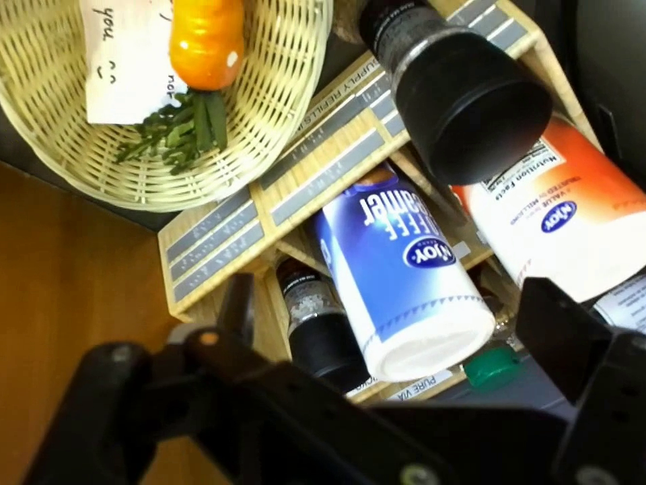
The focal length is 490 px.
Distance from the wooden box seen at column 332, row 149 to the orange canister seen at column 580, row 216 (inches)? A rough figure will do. Roughly 6 in.
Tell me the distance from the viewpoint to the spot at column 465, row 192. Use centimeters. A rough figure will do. Roughly 30 cm.
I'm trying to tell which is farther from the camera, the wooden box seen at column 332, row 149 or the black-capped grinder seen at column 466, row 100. The wooden box.
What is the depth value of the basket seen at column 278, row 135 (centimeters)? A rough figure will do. Roughly 31 cm.
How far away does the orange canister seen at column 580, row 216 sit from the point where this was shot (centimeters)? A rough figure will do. Roughly 24 cm.
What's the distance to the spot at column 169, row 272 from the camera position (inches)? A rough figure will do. Roughly 15 in.
